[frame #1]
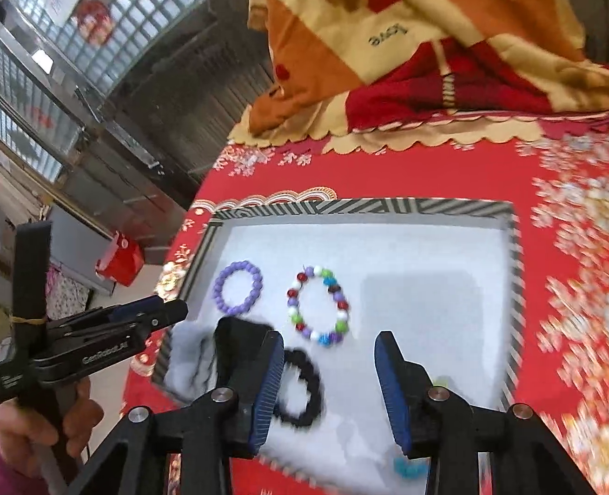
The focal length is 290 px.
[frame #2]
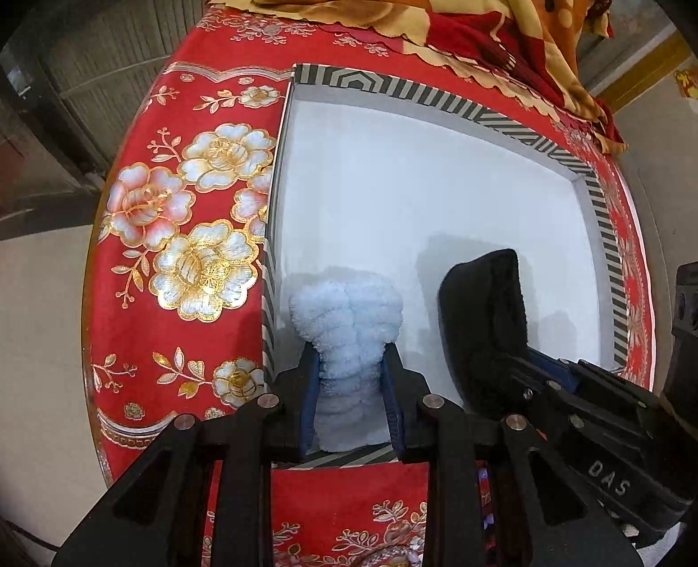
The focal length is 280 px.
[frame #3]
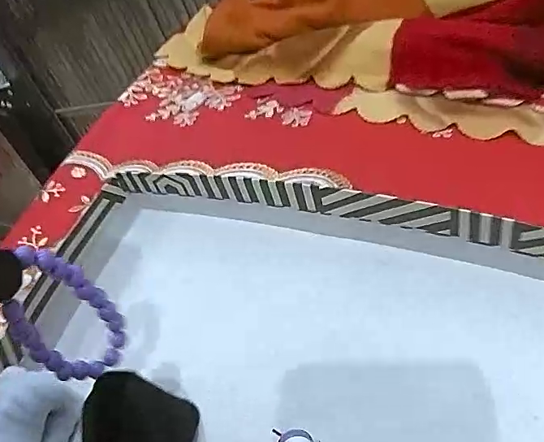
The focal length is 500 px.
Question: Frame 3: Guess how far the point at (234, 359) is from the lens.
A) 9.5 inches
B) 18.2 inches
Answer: A)

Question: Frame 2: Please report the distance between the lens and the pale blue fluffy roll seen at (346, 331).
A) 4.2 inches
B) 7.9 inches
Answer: A)

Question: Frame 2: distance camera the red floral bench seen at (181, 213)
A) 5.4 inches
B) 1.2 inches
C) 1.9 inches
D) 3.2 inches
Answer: A)

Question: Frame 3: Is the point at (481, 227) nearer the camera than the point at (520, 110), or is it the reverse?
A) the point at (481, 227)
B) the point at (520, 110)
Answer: A)

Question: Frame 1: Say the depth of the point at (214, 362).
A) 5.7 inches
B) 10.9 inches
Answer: B)

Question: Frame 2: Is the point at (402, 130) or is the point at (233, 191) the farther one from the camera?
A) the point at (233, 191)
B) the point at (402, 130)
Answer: B)

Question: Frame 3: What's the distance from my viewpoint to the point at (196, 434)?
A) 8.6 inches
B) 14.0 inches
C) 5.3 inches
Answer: A)

